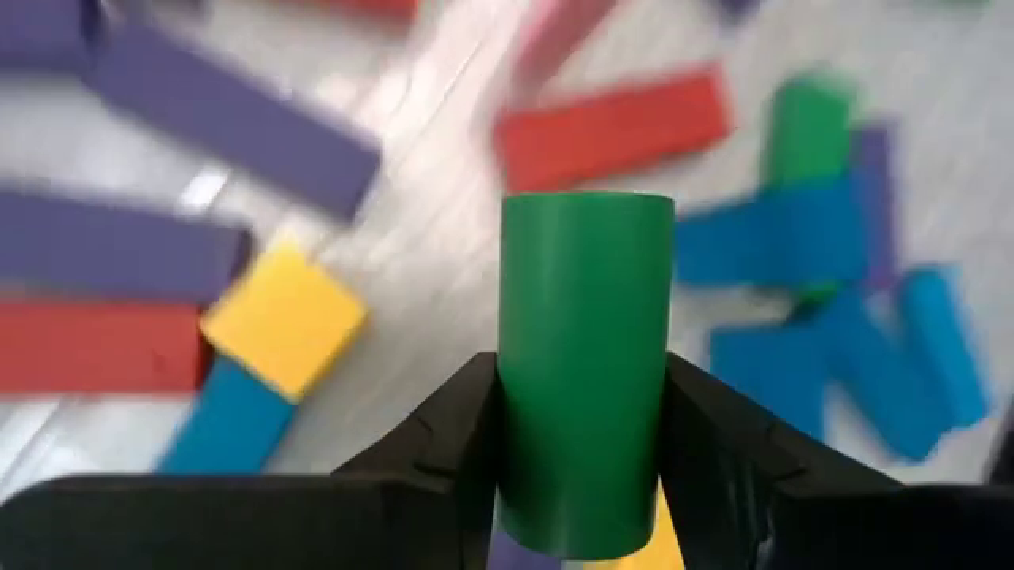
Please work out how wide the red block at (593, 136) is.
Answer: 1.1 in.
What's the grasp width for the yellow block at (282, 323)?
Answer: 1.2 in.
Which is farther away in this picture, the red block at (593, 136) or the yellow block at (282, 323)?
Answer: The red block.
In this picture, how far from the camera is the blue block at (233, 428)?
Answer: 5.5 in.
